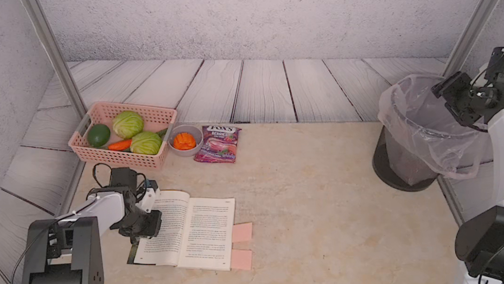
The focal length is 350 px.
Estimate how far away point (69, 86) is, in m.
1.117
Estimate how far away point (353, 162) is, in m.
1.126
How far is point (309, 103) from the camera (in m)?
1.210
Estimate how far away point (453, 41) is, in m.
1.031
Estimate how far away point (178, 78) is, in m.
1.122
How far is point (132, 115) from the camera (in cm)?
116.4
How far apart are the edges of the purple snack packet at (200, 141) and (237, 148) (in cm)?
12.4
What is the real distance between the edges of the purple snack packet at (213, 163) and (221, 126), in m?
0.135
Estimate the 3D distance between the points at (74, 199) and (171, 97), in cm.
43.8
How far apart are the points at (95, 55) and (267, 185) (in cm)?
65.2
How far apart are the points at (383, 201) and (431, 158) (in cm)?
20.5
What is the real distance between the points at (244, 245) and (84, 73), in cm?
72.7
